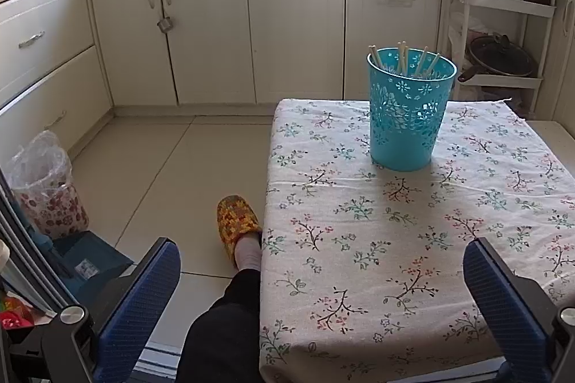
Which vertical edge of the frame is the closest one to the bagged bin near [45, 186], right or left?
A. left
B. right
A

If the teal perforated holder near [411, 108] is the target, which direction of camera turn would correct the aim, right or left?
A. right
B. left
A

